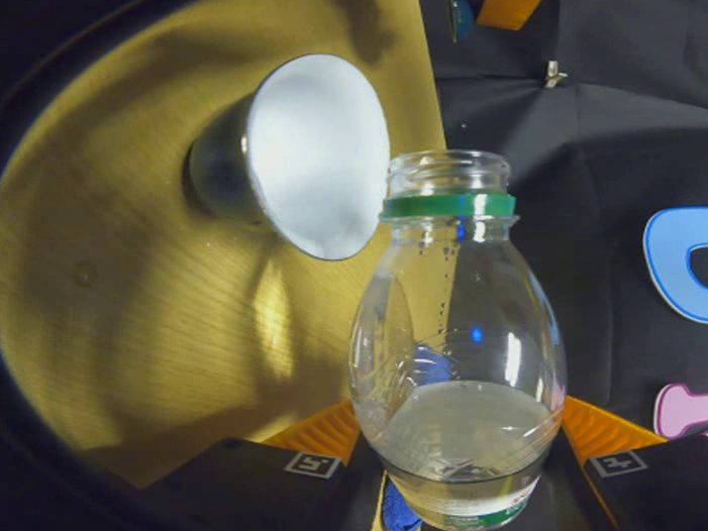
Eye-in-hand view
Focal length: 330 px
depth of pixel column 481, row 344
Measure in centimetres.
7
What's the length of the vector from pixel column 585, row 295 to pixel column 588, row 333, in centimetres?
8
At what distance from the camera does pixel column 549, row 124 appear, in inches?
19
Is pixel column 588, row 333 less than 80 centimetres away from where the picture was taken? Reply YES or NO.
YES.
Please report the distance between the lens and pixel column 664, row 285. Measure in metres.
0.34
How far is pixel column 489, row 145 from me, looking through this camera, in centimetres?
56
